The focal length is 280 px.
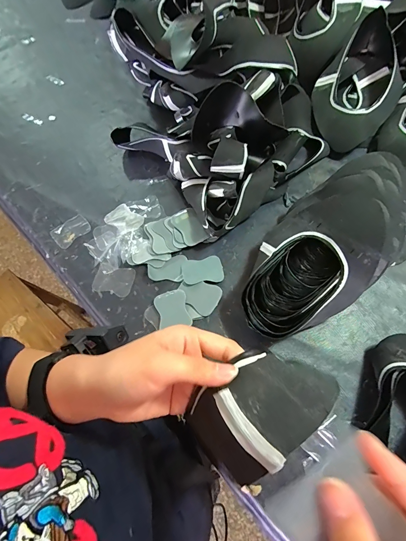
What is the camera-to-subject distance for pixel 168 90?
57.6cm

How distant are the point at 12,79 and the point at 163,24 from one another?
0.50 meters

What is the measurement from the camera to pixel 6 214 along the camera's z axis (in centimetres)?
65.1

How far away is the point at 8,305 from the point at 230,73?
89.0 cm

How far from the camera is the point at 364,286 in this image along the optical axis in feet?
1.42

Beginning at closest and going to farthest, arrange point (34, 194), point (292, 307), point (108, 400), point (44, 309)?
point (108, 400) < point (292, 307) < point (34, 194) < point (44, 309)

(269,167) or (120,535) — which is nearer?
(120,535)

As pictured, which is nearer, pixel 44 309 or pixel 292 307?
pixel 292 307

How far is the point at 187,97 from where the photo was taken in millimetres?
600

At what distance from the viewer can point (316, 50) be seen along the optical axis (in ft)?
2.19

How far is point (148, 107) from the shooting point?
73.7cm

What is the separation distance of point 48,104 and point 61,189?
13.15 inches

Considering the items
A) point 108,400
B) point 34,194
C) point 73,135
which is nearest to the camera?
point 108,400

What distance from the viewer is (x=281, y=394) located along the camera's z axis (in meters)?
0.20

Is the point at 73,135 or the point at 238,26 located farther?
the point at 73,135

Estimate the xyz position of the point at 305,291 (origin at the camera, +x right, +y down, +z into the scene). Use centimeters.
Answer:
(16.7, 3.4, 45.4)

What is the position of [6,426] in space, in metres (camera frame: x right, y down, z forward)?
(-0.140, 0.111, 0.199)

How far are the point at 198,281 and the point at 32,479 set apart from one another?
36.9 cm

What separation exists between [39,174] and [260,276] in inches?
22.72

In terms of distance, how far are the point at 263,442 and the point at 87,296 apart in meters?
0.45

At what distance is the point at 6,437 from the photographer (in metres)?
0.19

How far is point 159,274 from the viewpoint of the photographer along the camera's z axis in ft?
1.74

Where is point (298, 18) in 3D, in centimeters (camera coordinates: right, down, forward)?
(23.1, -60.7, 67.1)
